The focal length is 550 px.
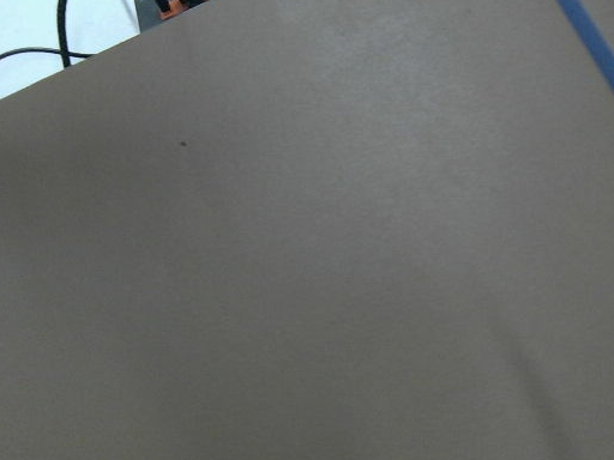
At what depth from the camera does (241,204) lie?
11.36 inches

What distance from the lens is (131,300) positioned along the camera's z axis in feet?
0.940

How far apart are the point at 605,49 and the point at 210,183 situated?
0.212 meters

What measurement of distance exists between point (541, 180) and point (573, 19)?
0.295ft

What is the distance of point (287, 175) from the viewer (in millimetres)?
288

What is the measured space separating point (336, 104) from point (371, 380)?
0.142m

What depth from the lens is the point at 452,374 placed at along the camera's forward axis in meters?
0.247

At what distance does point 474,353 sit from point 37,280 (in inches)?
8.87

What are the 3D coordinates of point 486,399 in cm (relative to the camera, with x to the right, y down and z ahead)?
(7.9, 7.5, 24.2)

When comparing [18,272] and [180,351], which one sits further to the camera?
[18,272]

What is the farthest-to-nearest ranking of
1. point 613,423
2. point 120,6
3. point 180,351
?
point 120,6, point 180,351, point 613,423

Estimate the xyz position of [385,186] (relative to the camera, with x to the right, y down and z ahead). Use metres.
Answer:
(0.039, -0.022, 0.276)

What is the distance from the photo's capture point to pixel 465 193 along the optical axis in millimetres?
267

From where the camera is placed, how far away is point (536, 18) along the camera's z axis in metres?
0.284

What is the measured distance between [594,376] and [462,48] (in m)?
0.173

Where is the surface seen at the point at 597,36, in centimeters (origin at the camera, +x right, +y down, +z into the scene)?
(14.7, -9.8, 27.4)

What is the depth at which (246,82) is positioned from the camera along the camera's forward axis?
30.7 cm

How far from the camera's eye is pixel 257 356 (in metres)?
0.267

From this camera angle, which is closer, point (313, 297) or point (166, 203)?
point (313, 297)

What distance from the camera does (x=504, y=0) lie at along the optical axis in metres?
0.290

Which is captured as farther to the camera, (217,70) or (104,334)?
(217,70)

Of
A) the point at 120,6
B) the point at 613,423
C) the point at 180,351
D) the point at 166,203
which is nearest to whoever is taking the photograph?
the point at 613,423
